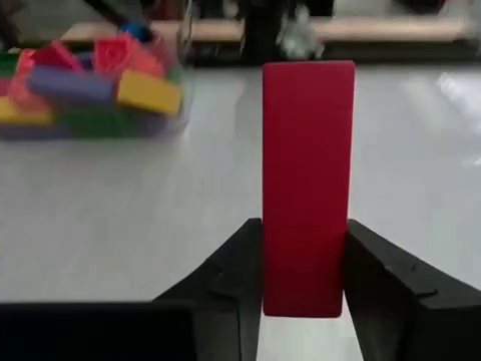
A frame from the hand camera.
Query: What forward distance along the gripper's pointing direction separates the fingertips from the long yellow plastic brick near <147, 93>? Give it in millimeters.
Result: Approx. 246 mm.
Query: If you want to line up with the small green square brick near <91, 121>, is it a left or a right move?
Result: Left.
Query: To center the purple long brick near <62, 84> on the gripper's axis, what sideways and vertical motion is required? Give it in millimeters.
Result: Left: 205 mm / up: 32 mm.
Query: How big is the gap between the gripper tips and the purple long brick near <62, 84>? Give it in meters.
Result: Approx. 0.308 m.
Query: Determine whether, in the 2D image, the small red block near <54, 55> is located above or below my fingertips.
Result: Above.
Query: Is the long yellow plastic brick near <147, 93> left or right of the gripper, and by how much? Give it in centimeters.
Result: Left: 13.0 cm.
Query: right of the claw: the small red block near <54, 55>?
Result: No.
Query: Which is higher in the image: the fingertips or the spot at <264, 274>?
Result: The fingertips.
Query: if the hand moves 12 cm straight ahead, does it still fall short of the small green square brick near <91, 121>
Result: Yes.
